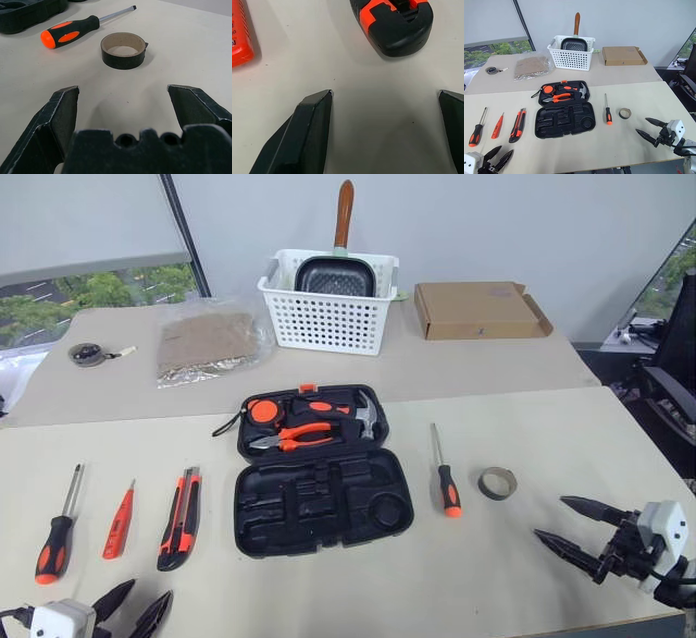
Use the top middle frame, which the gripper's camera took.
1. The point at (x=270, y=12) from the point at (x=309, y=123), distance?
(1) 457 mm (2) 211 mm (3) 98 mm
3
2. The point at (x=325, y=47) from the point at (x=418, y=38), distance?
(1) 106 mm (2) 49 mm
2
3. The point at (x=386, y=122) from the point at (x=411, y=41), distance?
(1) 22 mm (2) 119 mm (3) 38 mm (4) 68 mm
3
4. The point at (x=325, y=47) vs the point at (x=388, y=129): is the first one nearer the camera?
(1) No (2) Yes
1
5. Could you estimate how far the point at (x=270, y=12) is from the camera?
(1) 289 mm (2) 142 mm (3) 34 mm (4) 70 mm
2
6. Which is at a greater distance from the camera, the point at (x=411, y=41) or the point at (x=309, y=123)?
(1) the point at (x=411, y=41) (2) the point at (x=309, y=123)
1
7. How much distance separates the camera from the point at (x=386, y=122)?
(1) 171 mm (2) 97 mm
2
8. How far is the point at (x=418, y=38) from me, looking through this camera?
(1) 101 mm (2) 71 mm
1
